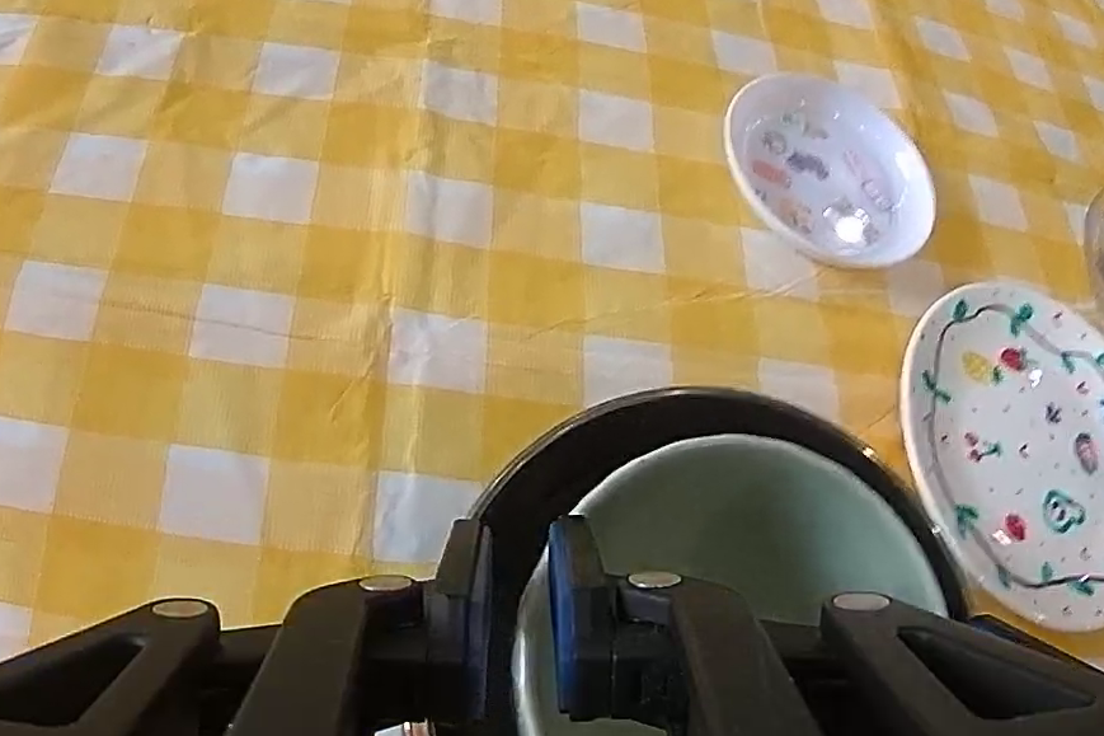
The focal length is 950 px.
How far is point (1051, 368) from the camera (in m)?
0.339
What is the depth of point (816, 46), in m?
0.407
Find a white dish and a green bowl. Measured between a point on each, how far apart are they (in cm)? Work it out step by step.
White dish: at (820, 163), depth ~ 36.4 cm
Green bowl: at (764, 519), depth ~ 17.9 cm
Offset across the image ~ 12.3 cm
Depth offset = 36.4 - 17.9 = 18.5 cm
Total distance = sqrt(offset across the image**2 + depth offset**2) = sqrt(12.3**2 + 18.5**2) = 22.2 cm
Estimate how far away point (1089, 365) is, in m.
0.341
